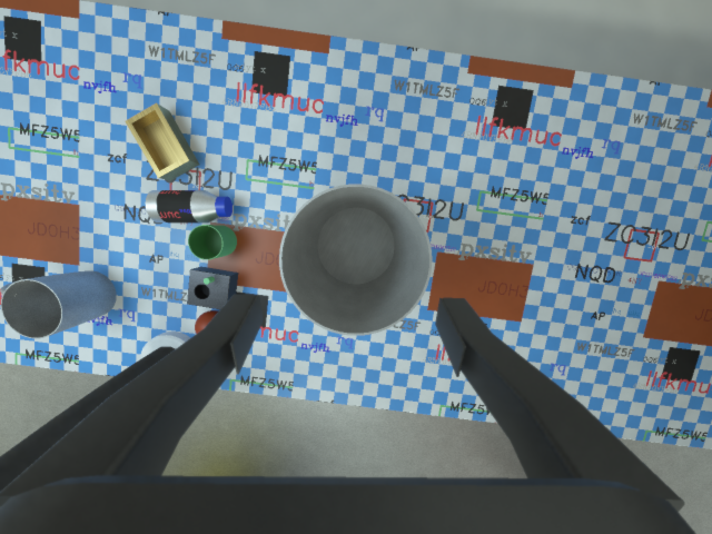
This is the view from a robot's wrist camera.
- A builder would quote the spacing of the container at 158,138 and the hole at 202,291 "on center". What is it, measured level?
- 22.4 cm
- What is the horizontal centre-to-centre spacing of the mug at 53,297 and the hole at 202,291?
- 19.5 cm
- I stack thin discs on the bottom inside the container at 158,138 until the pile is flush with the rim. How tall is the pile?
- 2.2 cm
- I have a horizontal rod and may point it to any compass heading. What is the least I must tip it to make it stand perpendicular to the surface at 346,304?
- 1°
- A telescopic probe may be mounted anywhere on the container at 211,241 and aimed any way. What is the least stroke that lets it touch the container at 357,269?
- 12.4 cm
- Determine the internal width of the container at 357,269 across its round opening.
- 13.1 cm
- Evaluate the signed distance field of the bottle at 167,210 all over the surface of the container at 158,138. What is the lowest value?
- 1.7 cm
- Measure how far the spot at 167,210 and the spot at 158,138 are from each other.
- 11.9 cm
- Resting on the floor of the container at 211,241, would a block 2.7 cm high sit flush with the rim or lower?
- Yes
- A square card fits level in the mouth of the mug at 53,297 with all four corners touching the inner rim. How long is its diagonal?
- 7.8 cm
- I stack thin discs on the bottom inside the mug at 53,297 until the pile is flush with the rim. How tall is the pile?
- 8.4 cm
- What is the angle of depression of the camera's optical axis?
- 82°
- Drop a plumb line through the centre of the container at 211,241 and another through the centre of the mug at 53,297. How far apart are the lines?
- 23.1 cm
